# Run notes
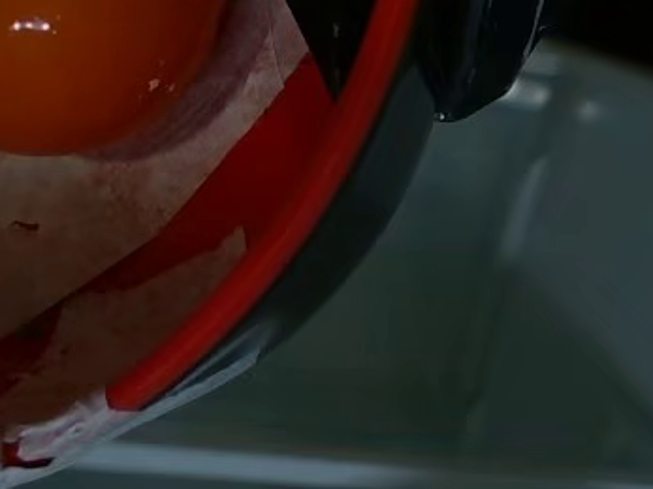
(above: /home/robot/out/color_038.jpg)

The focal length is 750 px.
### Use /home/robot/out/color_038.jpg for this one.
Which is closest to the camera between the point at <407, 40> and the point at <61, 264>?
point at <407, 40>

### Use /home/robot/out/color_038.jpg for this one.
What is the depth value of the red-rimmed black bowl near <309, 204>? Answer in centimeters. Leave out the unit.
6.4

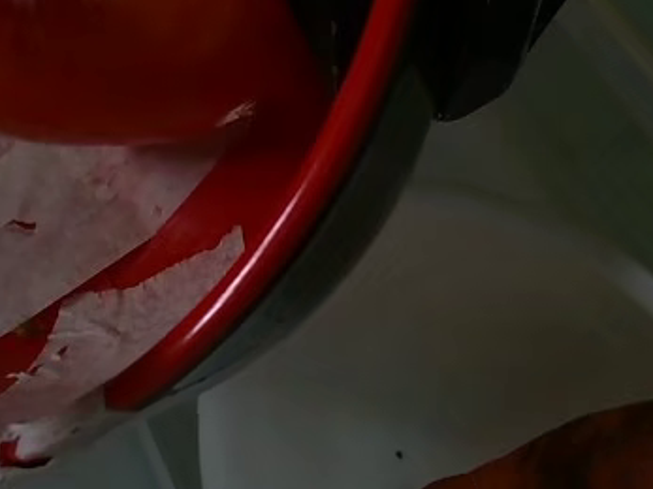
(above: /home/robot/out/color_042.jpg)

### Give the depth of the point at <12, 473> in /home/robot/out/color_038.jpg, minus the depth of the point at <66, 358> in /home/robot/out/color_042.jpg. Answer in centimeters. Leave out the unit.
-2.8

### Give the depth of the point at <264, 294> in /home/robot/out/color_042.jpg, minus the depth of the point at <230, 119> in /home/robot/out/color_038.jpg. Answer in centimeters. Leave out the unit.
-6.5

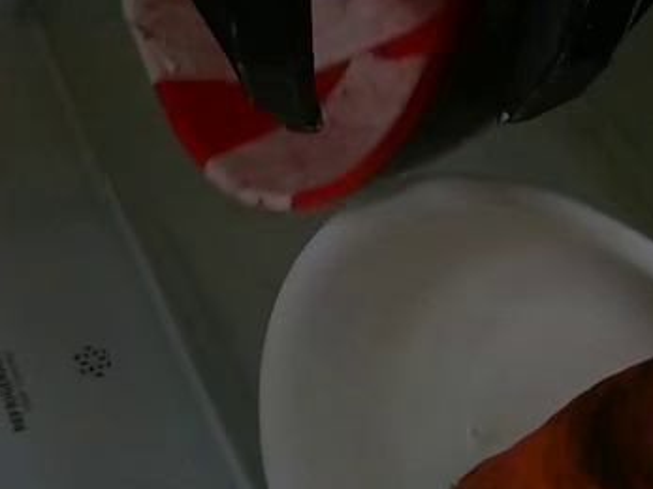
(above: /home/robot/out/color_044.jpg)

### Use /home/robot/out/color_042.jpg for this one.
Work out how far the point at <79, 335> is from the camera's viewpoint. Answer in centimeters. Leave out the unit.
10.9

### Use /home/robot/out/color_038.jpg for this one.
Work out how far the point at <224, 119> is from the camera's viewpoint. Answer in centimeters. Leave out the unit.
12.9

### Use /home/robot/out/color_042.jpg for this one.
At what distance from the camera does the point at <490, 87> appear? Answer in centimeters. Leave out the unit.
7.6

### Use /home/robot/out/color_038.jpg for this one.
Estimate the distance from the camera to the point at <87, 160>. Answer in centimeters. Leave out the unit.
13.6

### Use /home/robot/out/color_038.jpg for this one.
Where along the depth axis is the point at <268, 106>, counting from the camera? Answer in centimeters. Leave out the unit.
12.6

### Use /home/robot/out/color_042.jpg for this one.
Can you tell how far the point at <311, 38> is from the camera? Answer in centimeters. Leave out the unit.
7.0

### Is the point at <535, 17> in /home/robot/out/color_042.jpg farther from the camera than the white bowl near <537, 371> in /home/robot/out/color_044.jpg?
No.

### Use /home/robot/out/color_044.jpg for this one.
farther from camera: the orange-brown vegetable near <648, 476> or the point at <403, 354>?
point at <403, 354>

